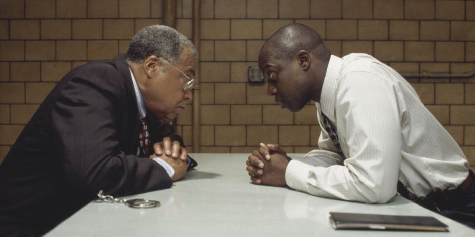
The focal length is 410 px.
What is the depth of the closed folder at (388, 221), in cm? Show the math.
Edges: (329, 220), (443, 223)
Physical span: about 26.0 cm
Span in pixels = sqrt((443 - 329)^2 + (223 - 220)^2) = 114 px
Depth = focal length * physical span / span in pixels = 410 * 26.0 / 114 = 93.5 cm
